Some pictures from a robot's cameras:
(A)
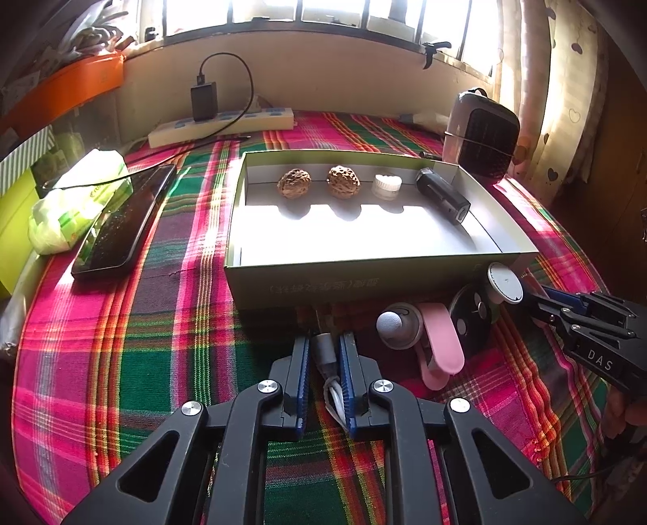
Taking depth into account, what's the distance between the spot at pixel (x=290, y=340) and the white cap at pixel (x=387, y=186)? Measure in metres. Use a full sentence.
The segment joining the spot at pixel (x=290, y=340) and the white cap at pixel (x=387, y=186) has a length of 0.166 m.
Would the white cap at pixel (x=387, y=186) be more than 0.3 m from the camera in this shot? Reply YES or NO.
NO
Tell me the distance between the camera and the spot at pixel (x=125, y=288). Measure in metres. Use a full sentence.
The distance from the camera to the spot at pixel (x=125, y=288) is 0.138 m.
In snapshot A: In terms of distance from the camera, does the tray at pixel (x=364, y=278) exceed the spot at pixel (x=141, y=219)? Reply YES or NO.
NO
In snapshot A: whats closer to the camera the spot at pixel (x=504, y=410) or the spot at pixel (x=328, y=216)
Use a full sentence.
In the depth comparison of the spot at pixel (x=504, y=410) and the spot at pixel (x=328, y=216), the closer one is the spot at pixel (x=504, y=410).
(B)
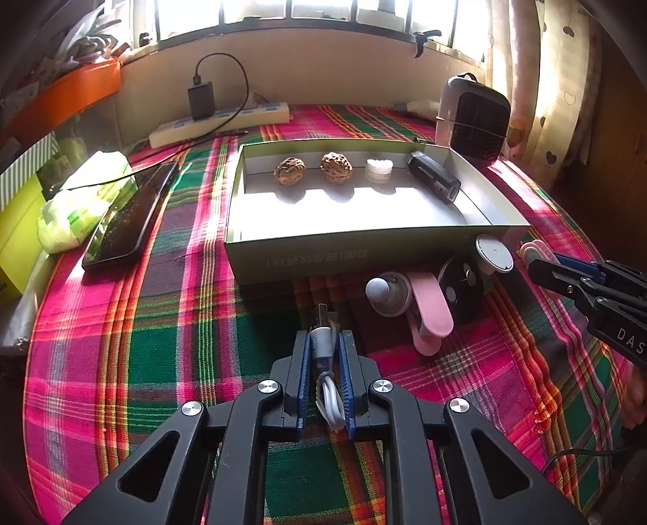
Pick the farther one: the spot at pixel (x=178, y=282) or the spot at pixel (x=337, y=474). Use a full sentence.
In terms of distance to the camera, between the spot at pixel (x=178, y=282) and the spot at pixel (x=337, y=474) the larger belongs to the spot at pixel (x=178, y=282).
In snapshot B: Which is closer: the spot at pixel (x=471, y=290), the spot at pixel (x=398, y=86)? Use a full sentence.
Of the spot at pixel (x=471, y=290) and the spot at pixel (x=398, y=86), nearest the camera position is the spot at pixel (x=471, y=290).
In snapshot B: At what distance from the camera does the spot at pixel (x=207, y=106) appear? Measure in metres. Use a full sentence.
The depth at the spot at pixel (x=207, y=106) is 0.322 m.
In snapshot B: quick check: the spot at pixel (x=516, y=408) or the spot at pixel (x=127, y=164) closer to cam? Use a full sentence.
Between the spot at pixel (x=516, y=408) and the spot at pixel (x=127, y=164), the lens is nearest to the spot at pixel (x=516, y=408).
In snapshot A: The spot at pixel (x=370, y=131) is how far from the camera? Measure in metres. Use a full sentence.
Along the camera's viewing axis, the spot at pixel (x=370, y=131) is 0.397 m out.
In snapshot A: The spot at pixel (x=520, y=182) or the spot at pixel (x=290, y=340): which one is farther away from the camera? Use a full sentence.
For the spot at pixel (x=520, y=182) versus the spot at pixel (x=290, y=340), the deeper object is the spot at pixel (x=520, y=182).
